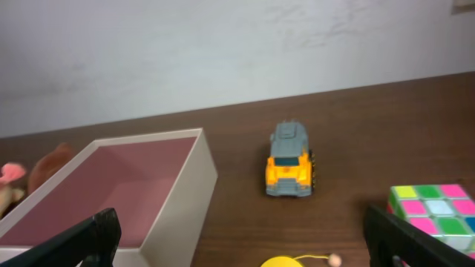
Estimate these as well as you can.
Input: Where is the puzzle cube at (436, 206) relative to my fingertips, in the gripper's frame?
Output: 17.5 cm right, 7.4 cm down, 9.2 cm forward
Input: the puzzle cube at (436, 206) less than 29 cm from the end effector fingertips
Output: Yes
